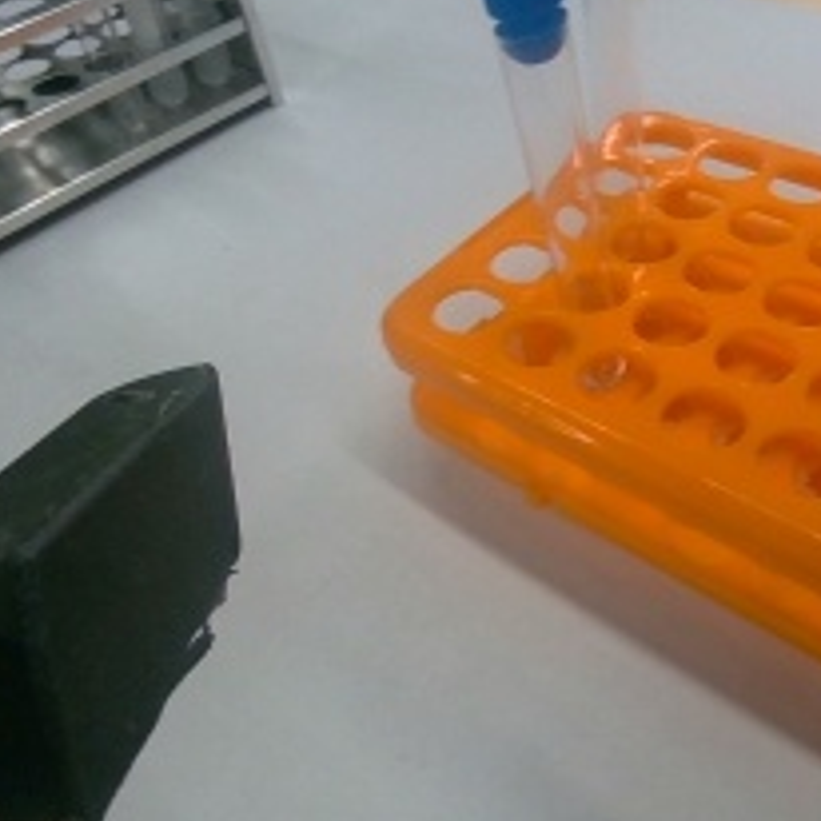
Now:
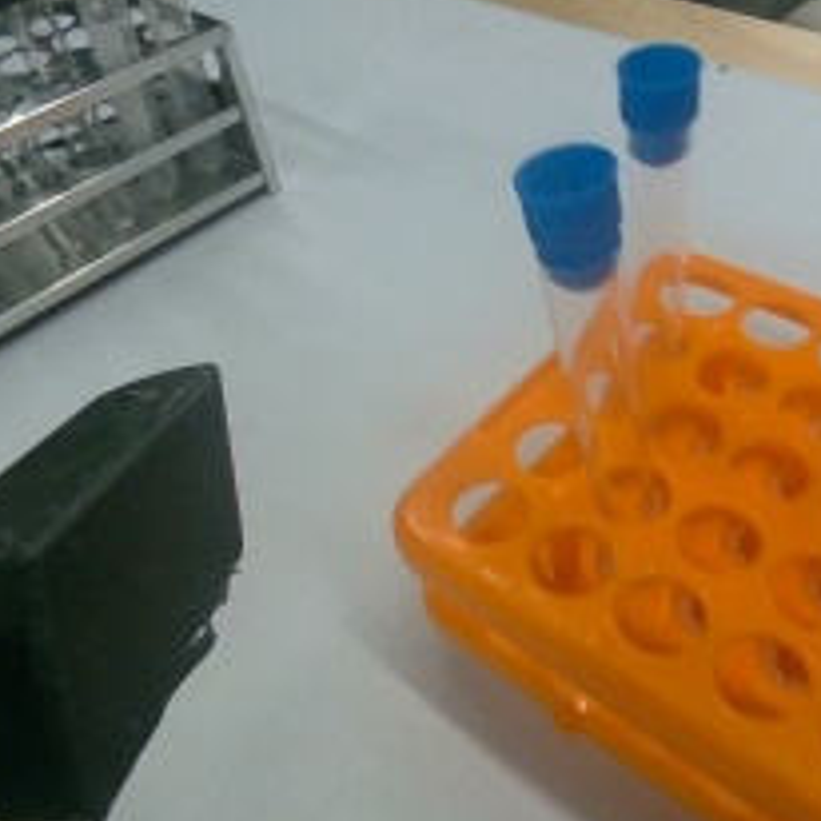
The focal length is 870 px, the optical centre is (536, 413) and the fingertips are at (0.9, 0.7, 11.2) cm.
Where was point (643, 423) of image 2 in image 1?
[607, 239]
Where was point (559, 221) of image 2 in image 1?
out of view
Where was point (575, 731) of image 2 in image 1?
[546, 504]
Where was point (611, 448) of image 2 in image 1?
[576, 259]
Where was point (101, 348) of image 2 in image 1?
[118, 236]
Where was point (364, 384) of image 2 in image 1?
[363, 257]
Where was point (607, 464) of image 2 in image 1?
[573, 271]
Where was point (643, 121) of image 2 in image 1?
out of view
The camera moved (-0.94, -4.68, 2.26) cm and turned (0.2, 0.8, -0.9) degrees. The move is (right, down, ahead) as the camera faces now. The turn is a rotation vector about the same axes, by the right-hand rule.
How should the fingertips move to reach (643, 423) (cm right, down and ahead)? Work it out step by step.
Same point in image 1: (607, 239)
Lens distortion: small
With the camera's turn undone = (607, 239) rotated by (-0.2, -0.8, 0.9) degrees = (597, 243)
Shift in y = 243 - 423 = -180 px
Pixels from centre = 243 - 413 = -170 px
Depth = (focal length * move down - pixels from centre * move ahead) / shift = (870 * (-4.68) - (-170) * 2.26) / (-180) = (-4071.6 - (-384.2)) / (-180) = -3687.4 / (-180) = 20.5 cm
Right of the camera = (x - centre x) * depth / focal length = (643 - 536) * 20.5 / 870 = 2.5 cm
Down from the camera = (y - centre y) * depth / focal length = (423 - 413) * 20.5 / 870 = 0.2 cm
Offset = (right, down, depth) - fingertips = (2.5, 0.2, 20.5) - (0.9, 0.7, 11.2) = (1.6, -0.5, 9.3) cm
Between the fingers? no
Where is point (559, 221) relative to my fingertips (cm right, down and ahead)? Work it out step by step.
Same point in image 1: out of view, so can't triangulate
Depth: about 13.2 cm
Right of the camera = (x - centre x) * depth / focal length = (559 - 536) * 13.2 / 870 = 0.3 cm
Down from the camera = (y - centre y) * depth / focal length = (221 - 413) * 13.2 / 870 = -2.9 cm
Offset = (right, down, depth) - fingertips = (0.3, -2.9, 13.2) - (0.9, 0.7, 11.2) = (-0.6, -3.6, 2.0) cm
Between the fingers? no
